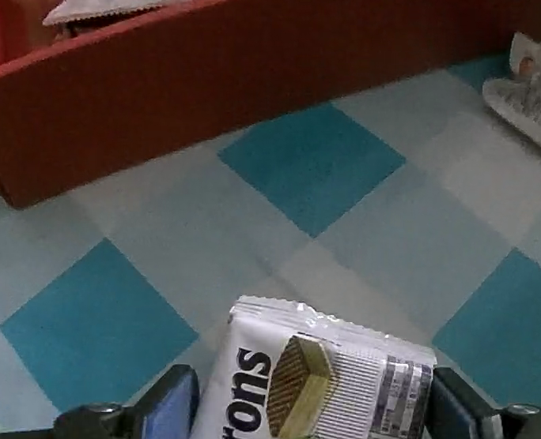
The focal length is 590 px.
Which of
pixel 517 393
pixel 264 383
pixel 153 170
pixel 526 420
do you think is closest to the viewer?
pixel 526 420

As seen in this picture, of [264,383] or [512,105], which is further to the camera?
[512,105]

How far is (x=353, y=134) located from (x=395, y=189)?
3.2 centimetres

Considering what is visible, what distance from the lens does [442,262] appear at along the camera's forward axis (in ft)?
0.708

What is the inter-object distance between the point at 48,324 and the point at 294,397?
114 mm

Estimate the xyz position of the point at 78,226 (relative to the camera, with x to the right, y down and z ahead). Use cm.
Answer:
(-7.7, 0.2, 22.8)

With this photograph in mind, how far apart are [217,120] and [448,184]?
3.88 inches

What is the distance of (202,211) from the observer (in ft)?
0.754

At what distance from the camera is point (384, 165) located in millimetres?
239

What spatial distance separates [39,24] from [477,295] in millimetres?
252

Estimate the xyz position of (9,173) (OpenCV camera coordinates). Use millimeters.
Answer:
(-101, -18, 213)

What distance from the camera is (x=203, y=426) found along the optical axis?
0.134 metres

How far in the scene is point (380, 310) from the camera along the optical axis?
206mm

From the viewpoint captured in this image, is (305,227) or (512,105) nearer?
(305,227)

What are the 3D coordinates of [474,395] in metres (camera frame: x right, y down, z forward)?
(0.044, 0.038, 0.119)

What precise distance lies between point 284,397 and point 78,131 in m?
0.132

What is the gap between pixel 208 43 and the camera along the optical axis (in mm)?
204

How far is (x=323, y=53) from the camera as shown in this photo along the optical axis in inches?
9.08

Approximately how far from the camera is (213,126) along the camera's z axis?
0.792 feet

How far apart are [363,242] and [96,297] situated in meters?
0.102

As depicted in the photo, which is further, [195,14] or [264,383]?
[195,14]

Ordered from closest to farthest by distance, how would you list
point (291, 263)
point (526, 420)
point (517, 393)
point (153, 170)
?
point (526, 420) → point (517, 393) → point (291, 263) → point (153, 170)

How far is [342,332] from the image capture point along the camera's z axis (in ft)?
0.457
